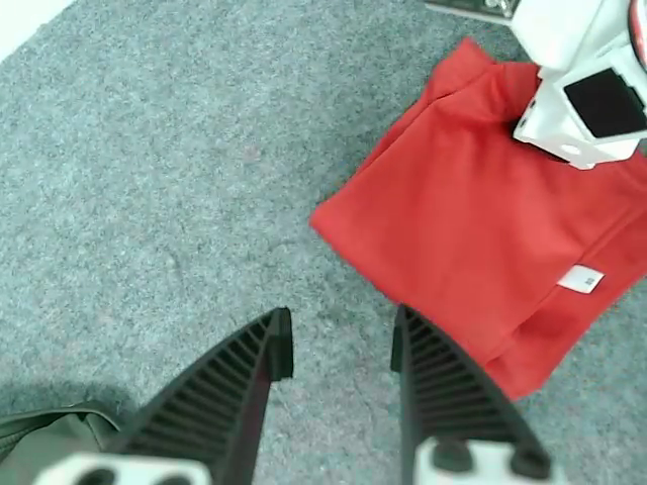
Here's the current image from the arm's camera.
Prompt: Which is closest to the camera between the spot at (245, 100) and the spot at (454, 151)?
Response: The spot at (454, 151)

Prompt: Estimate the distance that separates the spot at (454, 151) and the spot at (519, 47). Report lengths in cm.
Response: 8.8 centimeters

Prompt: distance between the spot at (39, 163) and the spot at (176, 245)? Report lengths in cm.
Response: 12.7 centimeters

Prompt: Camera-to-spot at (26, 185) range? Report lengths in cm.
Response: 34.2 centimeters

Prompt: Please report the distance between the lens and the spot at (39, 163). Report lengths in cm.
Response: 34.2 centimeters

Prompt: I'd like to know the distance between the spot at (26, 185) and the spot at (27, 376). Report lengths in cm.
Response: 13.9 centimeters

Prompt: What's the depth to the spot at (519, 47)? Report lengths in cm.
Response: 29.8 centimeters

